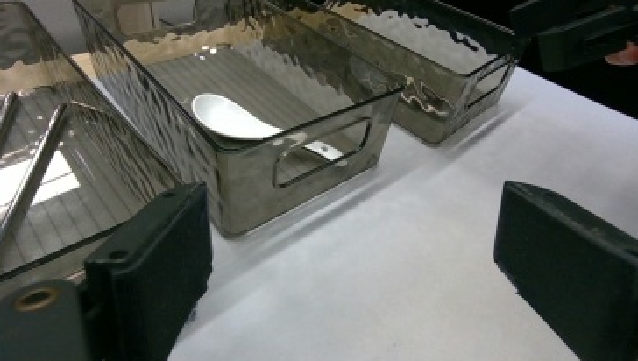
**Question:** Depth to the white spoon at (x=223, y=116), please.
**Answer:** 319 millimeters.

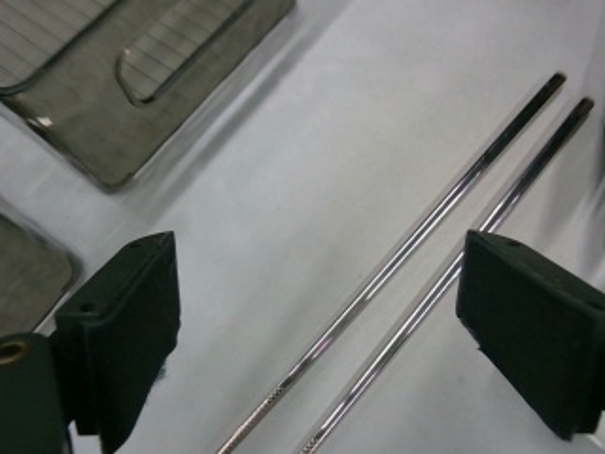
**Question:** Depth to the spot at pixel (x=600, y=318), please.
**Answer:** 65 millimeters.

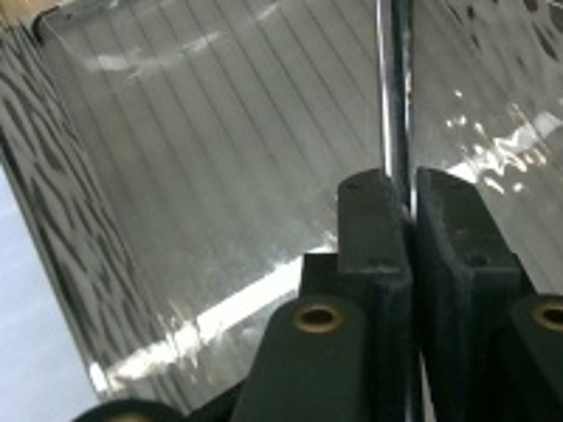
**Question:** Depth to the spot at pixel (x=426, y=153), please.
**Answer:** 217 millimeters.

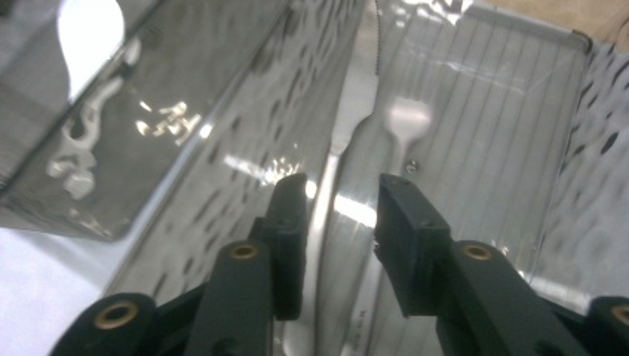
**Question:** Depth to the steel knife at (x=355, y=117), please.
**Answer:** 193 millimeters.

